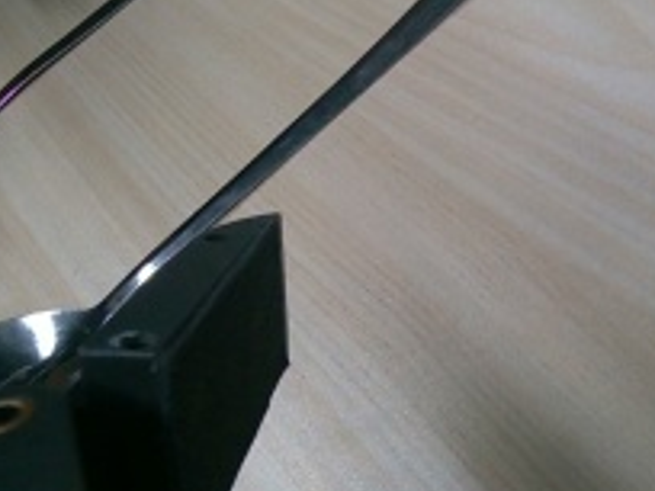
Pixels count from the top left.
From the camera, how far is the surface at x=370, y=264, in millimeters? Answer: Roughly 158 mm from the viewpoint.
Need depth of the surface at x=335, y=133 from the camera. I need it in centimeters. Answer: Somewhere near 17.7 cm.
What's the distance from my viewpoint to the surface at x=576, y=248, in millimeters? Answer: Close to 140 mm.
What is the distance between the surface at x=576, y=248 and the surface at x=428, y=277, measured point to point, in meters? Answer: About 0.032 m, straight-line.
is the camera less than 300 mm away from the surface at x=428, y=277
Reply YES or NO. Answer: YES
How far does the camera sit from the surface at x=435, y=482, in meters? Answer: Estimated at 0.134 m.
